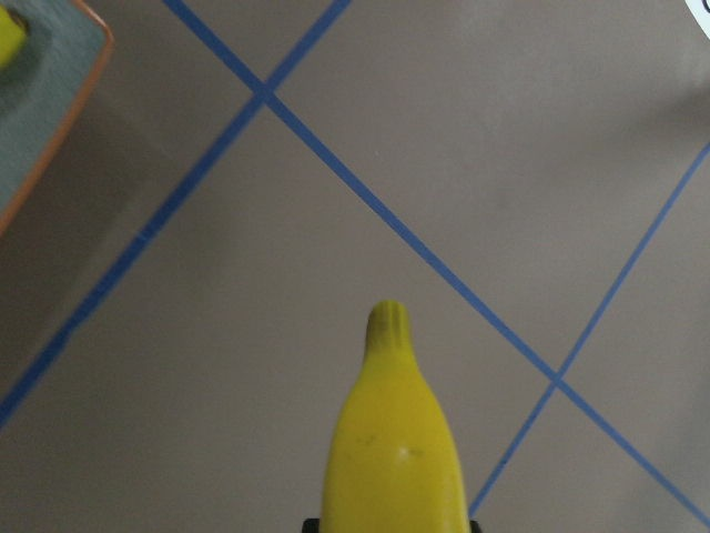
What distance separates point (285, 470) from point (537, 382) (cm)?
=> 27.2 centimetres
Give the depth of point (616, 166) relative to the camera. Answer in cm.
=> 53.5 centimetres
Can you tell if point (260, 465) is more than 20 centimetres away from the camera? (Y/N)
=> Y
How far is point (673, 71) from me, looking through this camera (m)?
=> 0.549 metres
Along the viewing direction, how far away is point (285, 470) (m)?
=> 0.433 metres
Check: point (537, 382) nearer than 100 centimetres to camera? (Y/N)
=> Y
